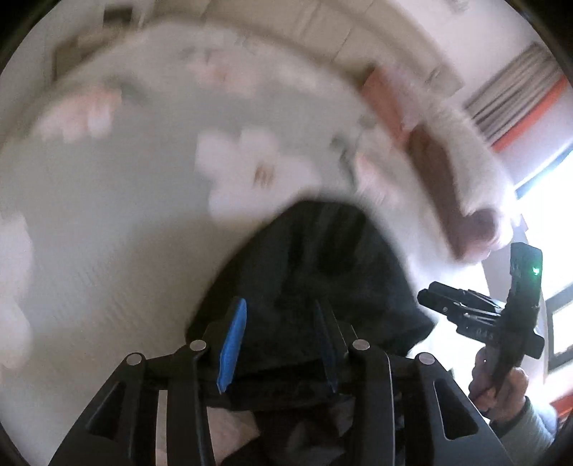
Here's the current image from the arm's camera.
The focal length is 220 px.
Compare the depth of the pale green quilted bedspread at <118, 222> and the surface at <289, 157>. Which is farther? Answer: the surface at <289, 157>
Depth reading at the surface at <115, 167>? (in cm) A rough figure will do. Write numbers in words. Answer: nineteen centimetres
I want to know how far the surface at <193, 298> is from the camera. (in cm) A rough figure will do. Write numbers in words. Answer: eighteen centimetres
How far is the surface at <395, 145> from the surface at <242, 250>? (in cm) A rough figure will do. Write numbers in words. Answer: eighty-two centimetres
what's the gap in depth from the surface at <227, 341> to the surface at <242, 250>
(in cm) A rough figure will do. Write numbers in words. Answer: fourteen centimetres
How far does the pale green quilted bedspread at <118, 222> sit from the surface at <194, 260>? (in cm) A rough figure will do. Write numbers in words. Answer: nine centimetres
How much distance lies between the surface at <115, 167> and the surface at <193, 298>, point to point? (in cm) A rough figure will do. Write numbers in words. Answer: eighteen centimetres
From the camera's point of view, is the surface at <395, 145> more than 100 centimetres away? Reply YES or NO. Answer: NO
